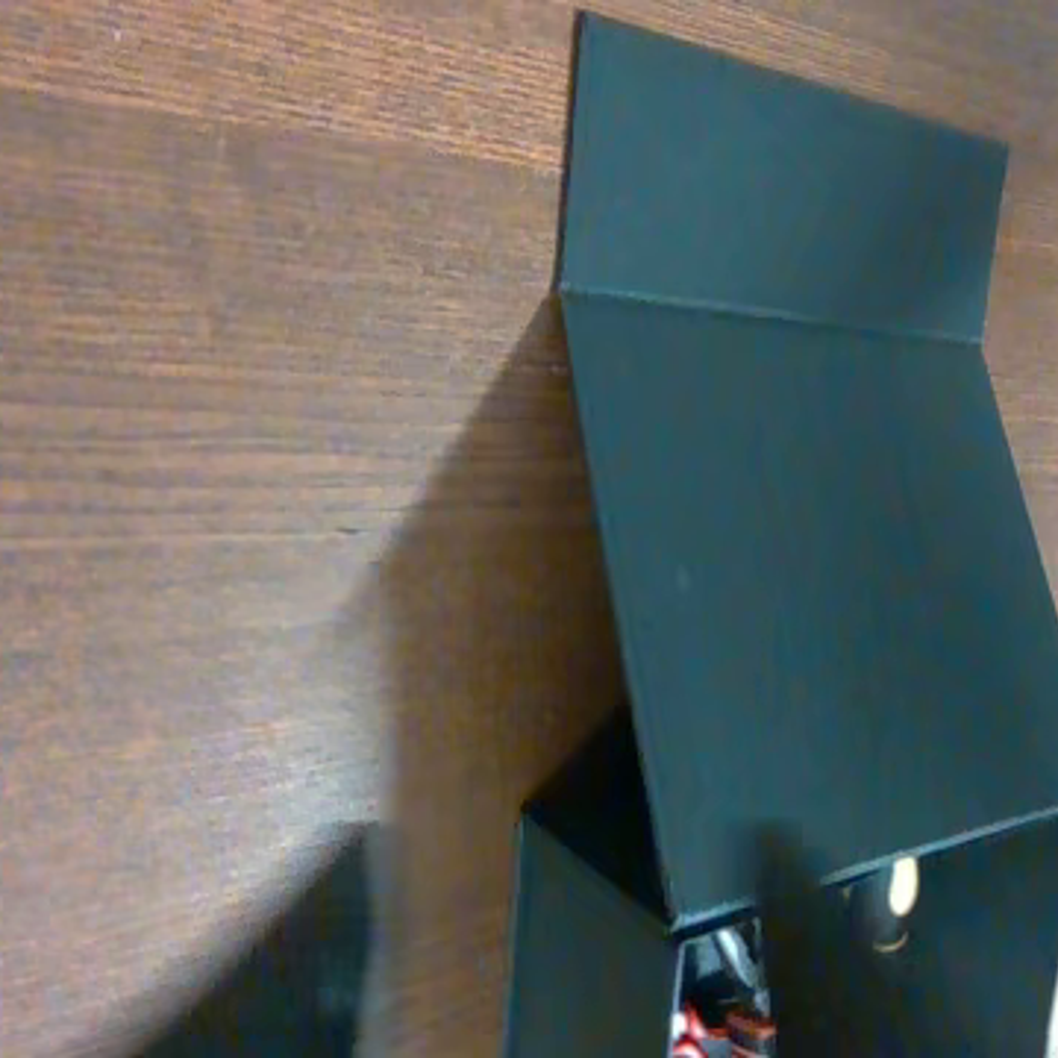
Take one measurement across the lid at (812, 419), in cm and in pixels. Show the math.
Physical span: about 25.3 cm
Endpoints: (760, 72), (880, 859)
Span in the image = sqrt((880 - 760)^2 + (859 - 72)^2) = 796 px
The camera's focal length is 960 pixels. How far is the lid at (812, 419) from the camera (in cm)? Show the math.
Distance = focal length * physical span / span in the image = 960 * 25.3 / 796 = 30.5 cm
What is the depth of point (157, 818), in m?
0.25
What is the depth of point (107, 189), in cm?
22.2
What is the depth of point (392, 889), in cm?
29.4
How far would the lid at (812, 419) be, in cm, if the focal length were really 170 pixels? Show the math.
Distance = focal length * physical span / span in the image = 170 * 25.3 / 796 = 5.4 cm
